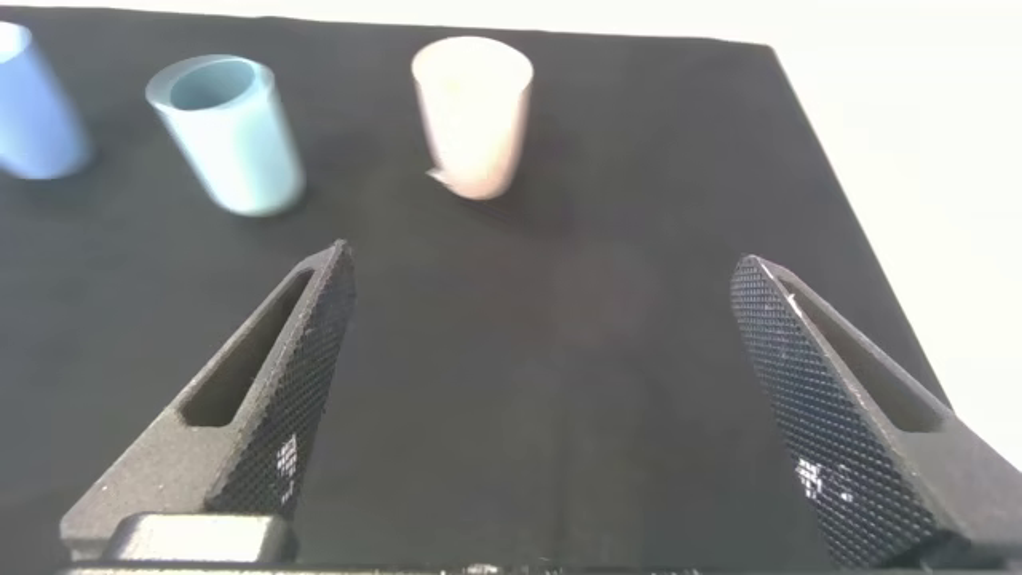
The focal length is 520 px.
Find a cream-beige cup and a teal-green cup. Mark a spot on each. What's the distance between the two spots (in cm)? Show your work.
Cream-beige cup: at (471, 117), depth ≈ 36.2 cm
Teal-green cup: at (229, 134), depth ≈ 35.0 cm
Gap across the image ≈ 16.5 cm
Depth gap = 36.2 - 35.0 = 1.2 cm
Straight-line distance = √(gap across the image² + depth gap²) = √(16.5² + 1.2²) = 16.5 cm
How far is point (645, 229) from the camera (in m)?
0.41
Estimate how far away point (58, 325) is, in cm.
35.3
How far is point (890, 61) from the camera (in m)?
0.57
